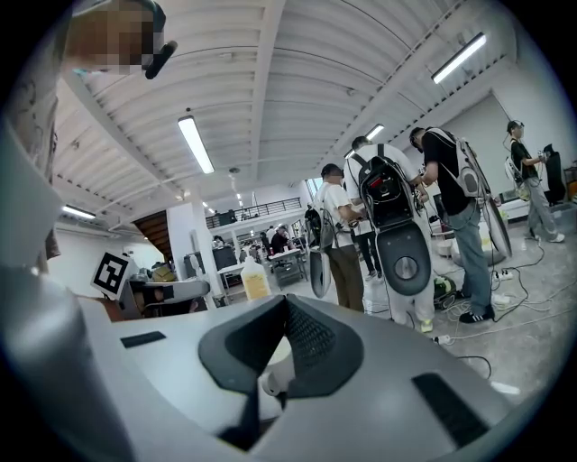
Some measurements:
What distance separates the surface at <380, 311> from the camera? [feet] Close to 4.0 feet.
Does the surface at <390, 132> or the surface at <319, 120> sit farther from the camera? My answer is the surface at <390, 132>.
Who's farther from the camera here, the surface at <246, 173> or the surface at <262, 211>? Probably the surface at <262, 211>.
